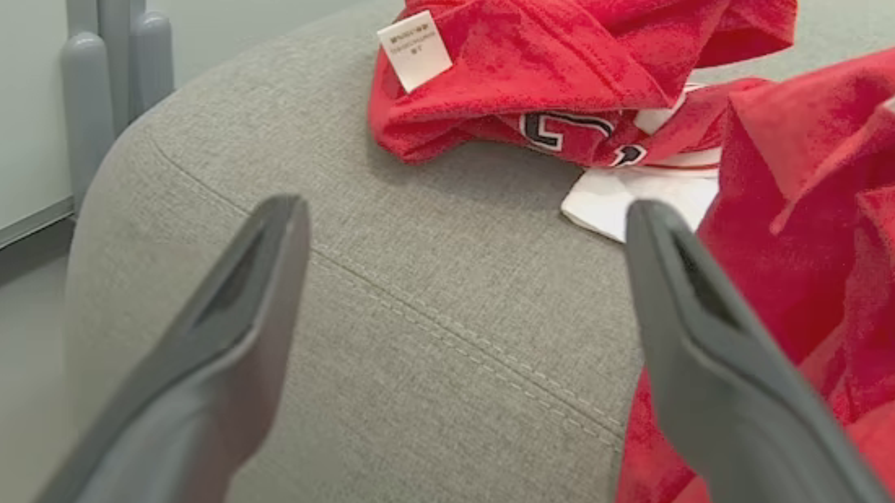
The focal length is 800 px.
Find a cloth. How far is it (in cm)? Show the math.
Position in the image: (583, 20)
Endpoints: (442, 40), (780, 49)
Size in pixels = √((780 - 442)² + (49 - 40)²) = 338 px
True size ≈ 15.2 cm
Distance = focal length × true size / size in pixels = 800 × 15.2 / 338 = 36.0 cm
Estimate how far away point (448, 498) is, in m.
0.32
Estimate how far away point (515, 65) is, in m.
0.34
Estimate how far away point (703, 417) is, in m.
0.08
